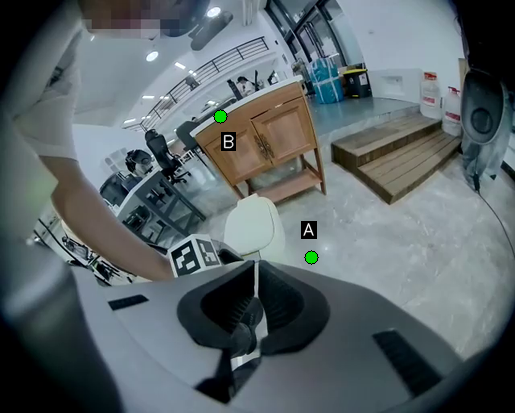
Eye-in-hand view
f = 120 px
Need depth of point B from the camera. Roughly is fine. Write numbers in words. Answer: forty-nine centimetres
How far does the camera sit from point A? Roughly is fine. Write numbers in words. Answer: sixty-two centimetres
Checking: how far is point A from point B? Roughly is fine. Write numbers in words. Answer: eighty-seven centimetres
